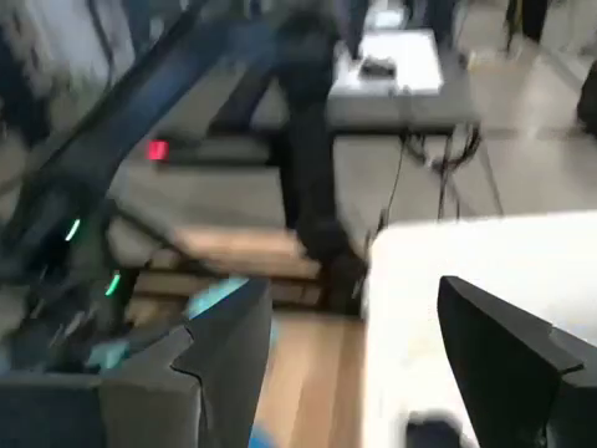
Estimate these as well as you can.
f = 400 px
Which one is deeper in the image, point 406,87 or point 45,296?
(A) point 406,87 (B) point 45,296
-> (A)
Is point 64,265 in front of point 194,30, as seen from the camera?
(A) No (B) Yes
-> (A)
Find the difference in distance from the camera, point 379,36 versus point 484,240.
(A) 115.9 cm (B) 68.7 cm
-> (B)
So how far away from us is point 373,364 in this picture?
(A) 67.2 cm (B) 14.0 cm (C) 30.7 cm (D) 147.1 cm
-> (C)
